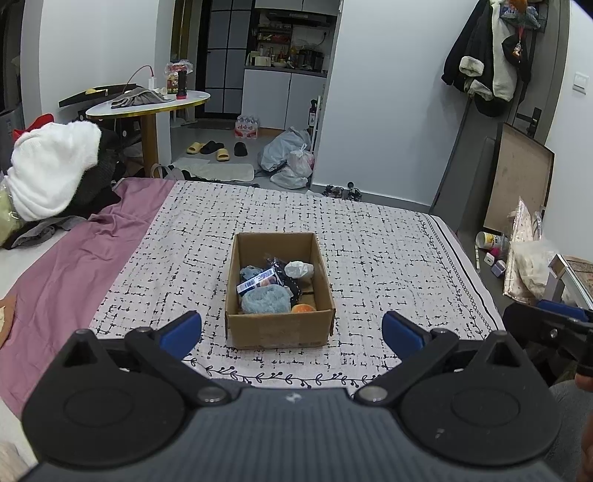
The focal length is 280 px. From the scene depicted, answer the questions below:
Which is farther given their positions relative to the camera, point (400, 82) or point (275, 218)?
point (400, 82)

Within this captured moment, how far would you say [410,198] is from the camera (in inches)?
72.60

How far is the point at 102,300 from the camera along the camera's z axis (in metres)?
0.455

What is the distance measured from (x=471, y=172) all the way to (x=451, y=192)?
244 mm

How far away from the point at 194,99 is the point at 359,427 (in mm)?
1132

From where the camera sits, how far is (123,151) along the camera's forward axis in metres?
1.542

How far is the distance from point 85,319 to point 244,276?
33.6 centimetres

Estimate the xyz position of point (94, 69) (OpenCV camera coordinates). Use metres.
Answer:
(-1.253, -1.129, 1.122)

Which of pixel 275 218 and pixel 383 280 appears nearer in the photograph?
pixel 383 280

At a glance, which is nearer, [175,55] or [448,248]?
[448,248]

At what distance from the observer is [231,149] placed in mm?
2336

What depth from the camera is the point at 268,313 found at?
1.296 ft

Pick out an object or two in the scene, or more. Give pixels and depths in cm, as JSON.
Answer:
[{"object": "round table", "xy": [148, 108], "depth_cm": 79.1}, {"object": "white wad", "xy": [299, 269], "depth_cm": 49.3}, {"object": "purple sheet", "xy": [70, 267], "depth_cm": 49.6}, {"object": "blue-white packet", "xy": [257, 281], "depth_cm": 46.4}, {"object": "fluffy blue cloth", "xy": [265, 299], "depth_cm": 40.8}, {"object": "open cardboard box", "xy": [279, 330], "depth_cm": 38.7}]

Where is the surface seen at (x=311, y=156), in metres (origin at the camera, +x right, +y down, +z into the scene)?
(0.129, -0.616, 1.787)

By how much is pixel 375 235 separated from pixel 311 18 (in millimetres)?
2712

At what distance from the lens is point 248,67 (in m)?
2.343

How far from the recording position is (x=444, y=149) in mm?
1582

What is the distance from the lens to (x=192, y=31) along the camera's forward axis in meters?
2.376
